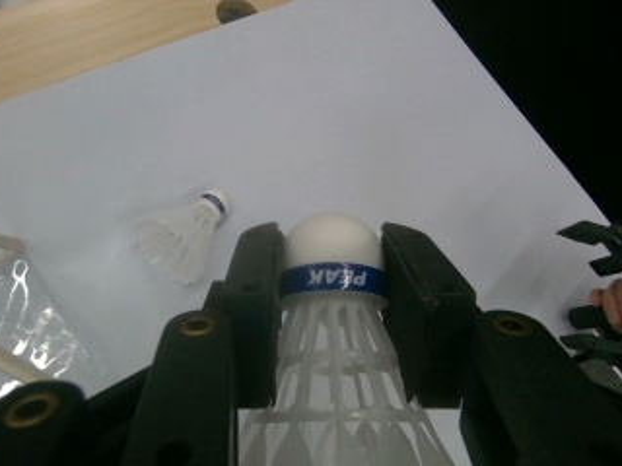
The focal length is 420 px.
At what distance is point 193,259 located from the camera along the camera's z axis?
33.5 cm

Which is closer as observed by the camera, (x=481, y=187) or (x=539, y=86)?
(x=481, y=187)

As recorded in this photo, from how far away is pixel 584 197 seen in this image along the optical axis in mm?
539

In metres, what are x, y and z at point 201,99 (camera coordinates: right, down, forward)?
(-0.105, -0.127, 0.396)

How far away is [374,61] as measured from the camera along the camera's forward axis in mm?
489

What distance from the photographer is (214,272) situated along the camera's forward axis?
0.352m

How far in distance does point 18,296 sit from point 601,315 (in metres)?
0.511

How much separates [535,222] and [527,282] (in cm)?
7.7

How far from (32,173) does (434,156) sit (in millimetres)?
393

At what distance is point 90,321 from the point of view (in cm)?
30.9

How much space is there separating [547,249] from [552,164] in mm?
119

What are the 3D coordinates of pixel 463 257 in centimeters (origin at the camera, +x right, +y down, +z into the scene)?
(15.9, 2.5, 44.9)

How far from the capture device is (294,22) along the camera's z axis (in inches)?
18.33

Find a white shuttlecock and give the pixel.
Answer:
[331,292]

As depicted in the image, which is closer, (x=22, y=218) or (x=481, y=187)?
(x=22, y=218)

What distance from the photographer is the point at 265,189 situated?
0.393 metres

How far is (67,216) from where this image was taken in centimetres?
32.4

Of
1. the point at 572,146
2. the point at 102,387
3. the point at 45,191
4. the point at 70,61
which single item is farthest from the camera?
the point at 572,146
